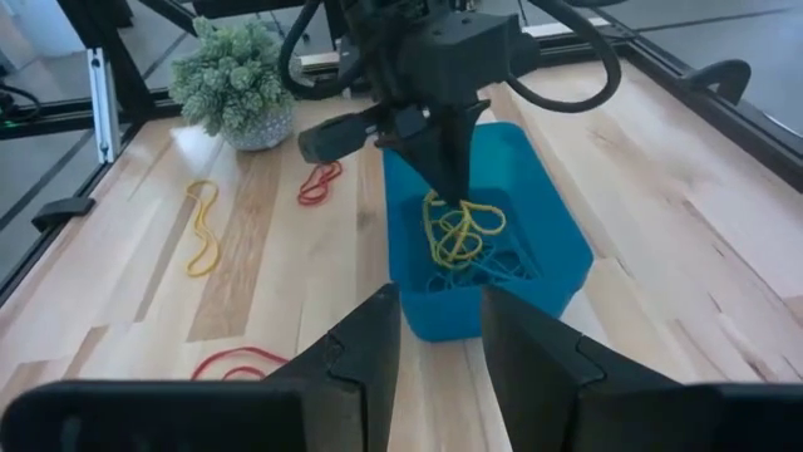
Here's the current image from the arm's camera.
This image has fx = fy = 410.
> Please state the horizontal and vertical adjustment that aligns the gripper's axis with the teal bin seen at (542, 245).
right 9.9 cm, down 7.0 cm
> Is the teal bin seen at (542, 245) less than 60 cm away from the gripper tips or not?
yes
